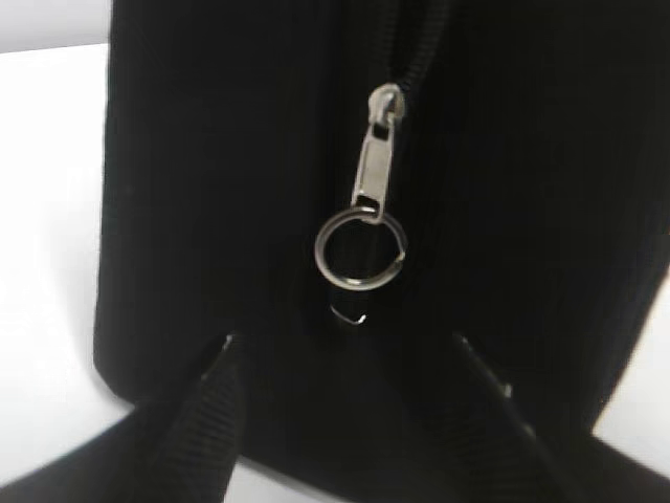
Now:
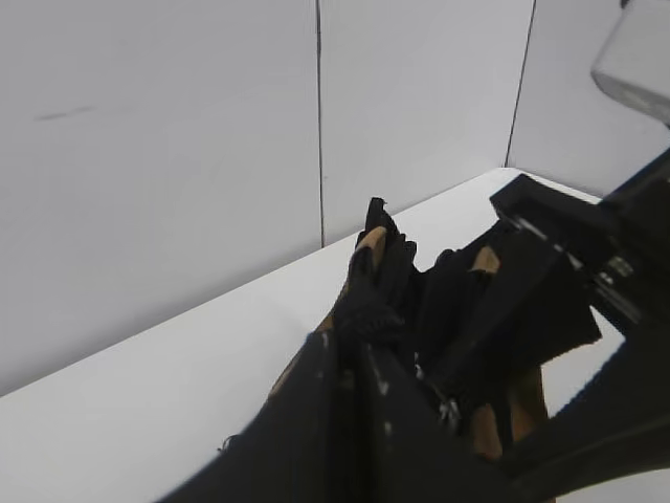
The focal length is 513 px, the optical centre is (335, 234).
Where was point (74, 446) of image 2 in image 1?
out of view
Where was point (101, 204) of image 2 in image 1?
out of view
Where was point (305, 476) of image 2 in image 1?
on the gripper
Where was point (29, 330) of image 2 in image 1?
out of view
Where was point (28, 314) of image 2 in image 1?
out of view
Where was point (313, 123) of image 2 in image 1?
out of view
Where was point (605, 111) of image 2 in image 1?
out of view
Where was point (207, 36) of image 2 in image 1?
out of view
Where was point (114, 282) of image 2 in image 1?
out of view
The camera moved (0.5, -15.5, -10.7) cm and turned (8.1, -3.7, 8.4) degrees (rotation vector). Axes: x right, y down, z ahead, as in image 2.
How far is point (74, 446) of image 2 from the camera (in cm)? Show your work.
In image 1: out of view, so can't triangulate
Depth by eye ≈ 40.9 cm
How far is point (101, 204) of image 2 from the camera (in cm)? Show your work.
In image 1: out of view, so can't triangulate
Depth by eye ≈ 46.2 cm
